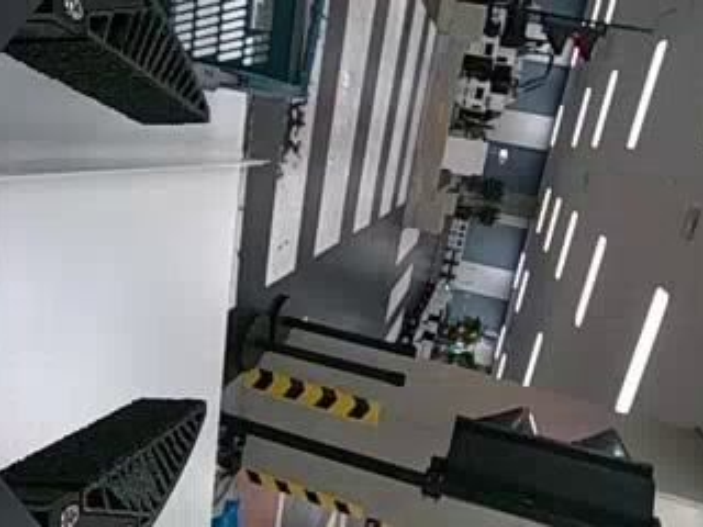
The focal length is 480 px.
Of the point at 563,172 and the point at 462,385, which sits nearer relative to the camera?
the point at 462,385

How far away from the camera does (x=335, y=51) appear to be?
9.507 feet

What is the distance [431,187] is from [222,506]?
17.712 feet

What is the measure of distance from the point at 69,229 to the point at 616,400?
4924 millimetres

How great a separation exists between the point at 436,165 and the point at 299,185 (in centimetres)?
460.7

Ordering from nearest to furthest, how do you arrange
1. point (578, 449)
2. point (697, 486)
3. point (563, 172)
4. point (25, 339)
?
point (25, 339)
point (578, 449)
point (697, 486)
point (563, 172)

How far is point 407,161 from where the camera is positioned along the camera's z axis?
6040 millimetres

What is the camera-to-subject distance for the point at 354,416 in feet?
8.327

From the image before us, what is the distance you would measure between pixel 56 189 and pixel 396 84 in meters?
4.475

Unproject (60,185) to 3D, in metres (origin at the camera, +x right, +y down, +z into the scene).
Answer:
(-0.246, -0.066, 0.421)

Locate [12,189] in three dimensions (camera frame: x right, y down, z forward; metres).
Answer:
(-0.258, -0.057, 0.382)

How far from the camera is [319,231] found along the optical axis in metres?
3.410

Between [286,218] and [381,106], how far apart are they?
189.1 cm

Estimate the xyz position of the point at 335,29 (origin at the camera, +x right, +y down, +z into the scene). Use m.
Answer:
(-0.092, -1.389, 2.820)

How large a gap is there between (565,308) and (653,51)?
12.349ft

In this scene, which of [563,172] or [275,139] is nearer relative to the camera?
[275,139]

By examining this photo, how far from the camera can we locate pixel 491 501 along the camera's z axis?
1.617 m

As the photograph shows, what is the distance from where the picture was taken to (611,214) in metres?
5.893

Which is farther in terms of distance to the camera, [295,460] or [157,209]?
[295,460]

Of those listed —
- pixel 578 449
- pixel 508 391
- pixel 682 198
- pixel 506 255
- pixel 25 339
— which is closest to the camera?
pixel 25 339

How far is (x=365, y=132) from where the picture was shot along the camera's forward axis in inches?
155.50

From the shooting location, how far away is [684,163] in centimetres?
394.6

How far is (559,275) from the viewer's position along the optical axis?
827.1cm
